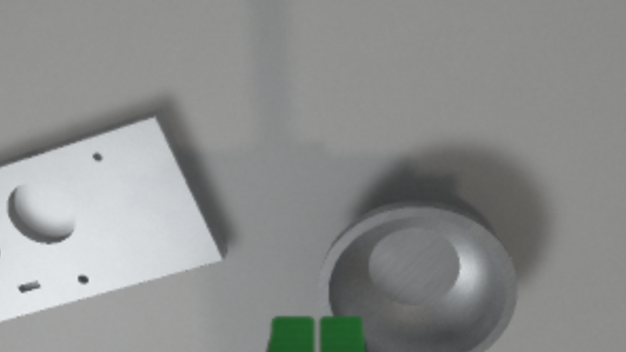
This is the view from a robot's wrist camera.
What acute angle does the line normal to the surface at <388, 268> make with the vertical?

around 0 degrees

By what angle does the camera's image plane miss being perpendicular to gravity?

around 25 degrees

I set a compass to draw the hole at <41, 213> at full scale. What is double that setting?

around 3.2 cm

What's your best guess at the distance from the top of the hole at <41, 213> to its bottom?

around 0.7 cm

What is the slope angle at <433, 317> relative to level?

around 30 degrees

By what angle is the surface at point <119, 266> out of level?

around 0 degrees

